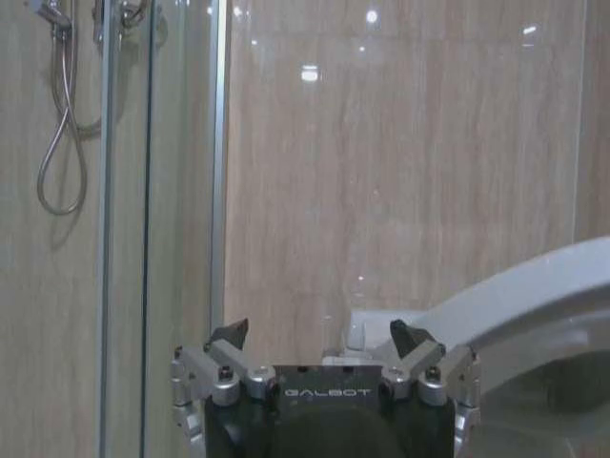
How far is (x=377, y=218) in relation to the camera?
3.082ft

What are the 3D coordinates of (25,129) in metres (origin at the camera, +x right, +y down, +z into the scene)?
(-0.882, -0.236, 0.958)

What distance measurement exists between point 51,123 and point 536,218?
4.935 feet

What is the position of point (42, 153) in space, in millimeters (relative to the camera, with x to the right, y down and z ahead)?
(-824, -180, 952)

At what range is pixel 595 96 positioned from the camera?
34.21 inches

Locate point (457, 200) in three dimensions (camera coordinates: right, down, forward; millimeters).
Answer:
(461, -68, 933)

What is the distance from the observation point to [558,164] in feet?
3.009

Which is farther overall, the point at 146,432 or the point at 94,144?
the point at 94,144

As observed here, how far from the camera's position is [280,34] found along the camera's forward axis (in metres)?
0.952

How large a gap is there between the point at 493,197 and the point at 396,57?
1.421ft

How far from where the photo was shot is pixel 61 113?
92.7cm

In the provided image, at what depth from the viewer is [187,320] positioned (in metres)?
0.830

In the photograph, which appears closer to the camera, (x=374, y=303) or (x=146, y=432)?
(x=146, y=432)

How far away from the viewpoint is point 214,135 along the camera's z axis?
90.5 centimetres

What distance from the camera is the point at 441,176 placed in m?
0.933

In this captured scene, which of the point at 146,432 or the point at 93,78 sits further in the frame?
the point at 93,78

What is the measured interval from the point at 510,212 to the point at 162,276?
0.974m

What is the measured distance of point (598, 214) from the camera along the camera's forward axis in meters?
0.848

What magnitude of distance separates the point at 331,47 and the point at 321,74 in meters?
0.070

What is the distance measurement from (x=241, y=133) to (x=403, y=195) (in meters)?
0.520

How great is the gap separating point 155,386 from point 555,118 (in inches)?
47.44
